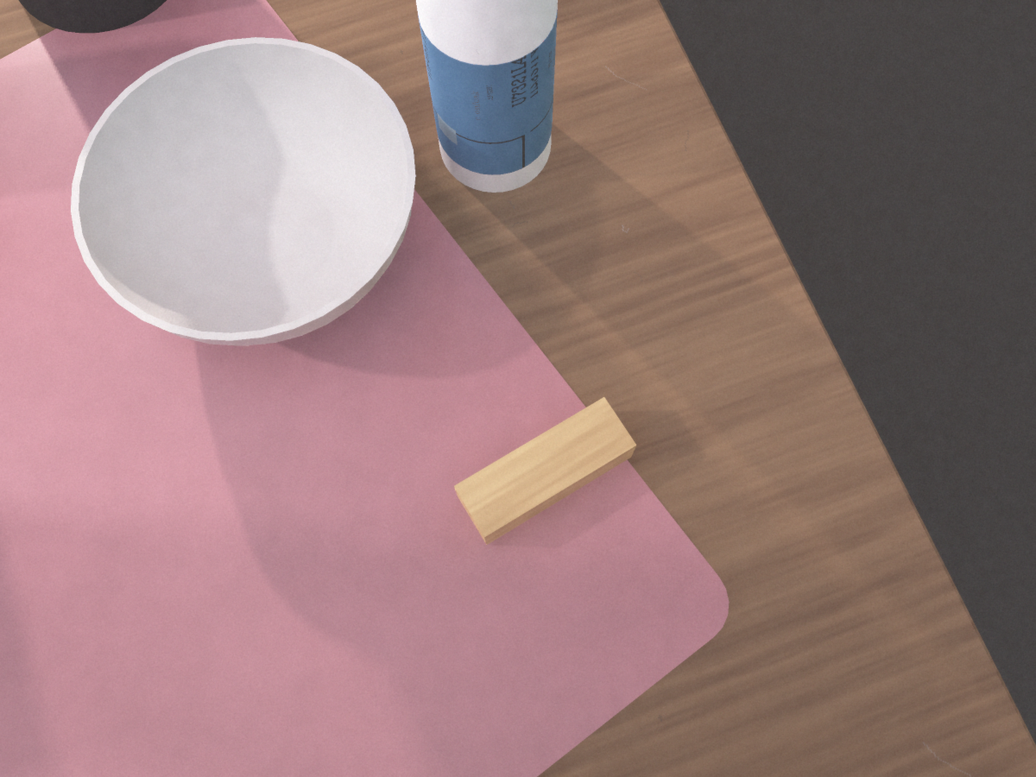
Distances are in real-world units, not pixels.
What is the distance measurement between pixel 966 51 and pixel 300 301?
120.3 centimetres

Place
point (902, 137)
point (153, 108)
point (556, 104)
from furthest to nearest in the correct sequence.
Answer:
1. point (902, 137)
2. point (556, 104)
3. point (153, 108)

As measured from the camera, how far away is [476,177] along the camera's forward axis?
1.327 feet

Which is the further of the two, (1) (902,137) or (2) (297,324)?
(1) (902,137)

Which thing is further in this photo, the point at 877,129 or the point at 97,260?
the point at 877,129

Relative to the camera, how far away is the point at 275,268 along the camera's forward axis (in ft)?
1.307

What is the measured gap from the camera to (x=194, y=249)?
40.0 centimetres

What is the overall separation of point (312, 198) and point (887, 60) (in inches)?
43.37

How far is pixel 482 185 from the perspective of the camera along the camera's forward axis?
1.344 feet

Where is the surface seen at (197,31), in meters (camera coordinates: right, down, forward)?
(-0.156, -0.173, 0.443)

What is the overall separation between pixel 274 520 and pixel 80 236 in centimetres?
13.3

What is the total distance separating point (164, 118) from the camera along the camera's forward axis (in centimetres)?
38.9

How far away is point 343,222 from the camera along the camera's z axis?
404mm

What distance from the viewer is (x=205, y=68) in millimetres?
384

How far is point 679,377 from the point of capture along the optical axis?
0.386 m

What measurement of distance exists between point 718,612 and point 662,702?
4.1 cm

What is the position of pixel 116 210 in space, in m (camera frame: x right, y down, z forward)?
(-0.166, -0.074, 0.378)
